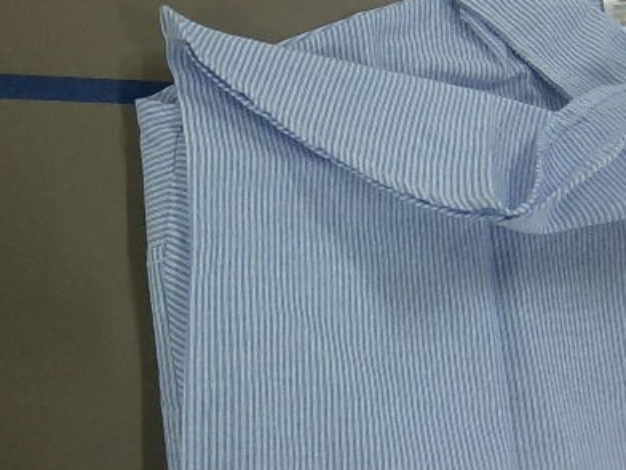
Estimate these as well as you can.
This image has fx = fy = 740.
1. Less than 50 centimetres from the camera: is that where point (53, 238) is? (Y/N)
Y.
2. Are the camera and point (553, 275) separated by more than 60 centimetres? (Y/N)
N.
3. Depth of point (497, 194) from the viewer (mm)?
Roughly 278 millimetres.
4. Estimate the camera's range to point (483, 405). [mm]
Roughly 293 millimetres.
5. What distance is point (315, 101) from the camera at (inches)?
Roughly 11.2 inches.
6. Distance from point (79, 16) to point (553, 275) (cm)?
Roughly 21.9 centimetres.
